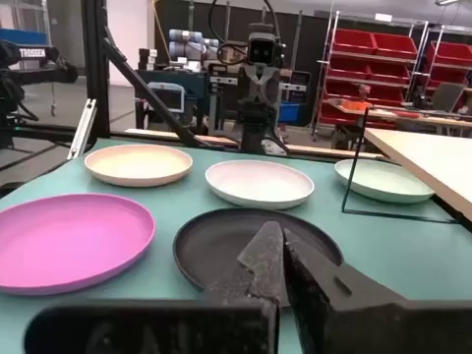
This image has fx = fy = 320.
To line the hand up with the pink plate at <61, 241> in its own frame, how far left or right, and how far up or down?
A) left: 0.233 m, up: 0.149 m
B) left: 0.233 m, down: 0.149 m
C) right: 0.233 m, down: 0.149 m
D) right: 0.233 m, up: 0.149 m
B) left: 0.233 m, down: 0.149 m

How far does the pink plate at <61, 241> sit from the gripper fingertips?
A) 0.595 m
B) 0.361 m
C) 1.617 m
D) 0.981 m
B) 0.361 m

